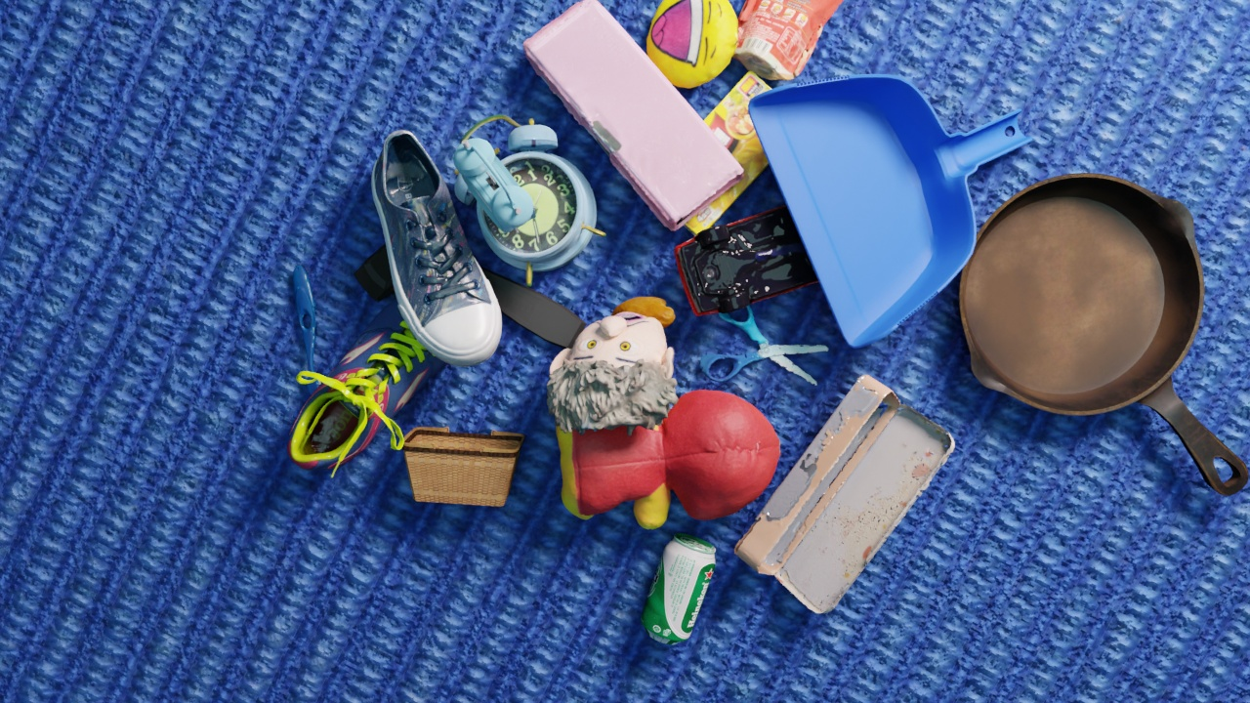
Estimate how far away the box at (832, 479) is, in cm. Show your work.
Endpoints: (910, 406), (779, 582)
Actual size ≈ 21.0 cm
Apparent size = √((910 − 779)² + (582 − 406)²) = 219 px
Focal length ≈ 900 px
Distance from the camera = focal length × actual size / apparent size = 900 × 21.0 / 219 = 86.3 cm
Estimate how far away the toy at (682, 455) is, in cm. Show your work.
Endpoints: (562, 454), (779, 454)
Actual size ≈ 20.9 cm
Apparent size = 779 − 562 = 217 px
Distance from the camera = focal length × actual size / apparent size = 900 × 20.9 / 217 = 86.7 cm
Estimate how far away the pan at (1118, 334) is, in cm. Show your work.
Endpoints: (1013, 196), (1237, 491)
Actual size ≈ 35.8 cm
Apparent size = √((1237 − 1013)² + (491 − 196)²) = 370 px
Distance from the camera = focal length × actual size / apparent size = 900 × 35.8 / 370 = 87.1 cm
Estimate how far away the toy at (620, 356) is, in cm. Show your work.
Endpoints: (632, 298), (631, 429)
Actual size ≈ 12.1 cm
Apparent size = √((632 − 631)² + (429 − 298)²) = 131 px
Distance from the camera = focal length × actual size / apparent size = 900 × 12.1 / 131 = 83.1 cm
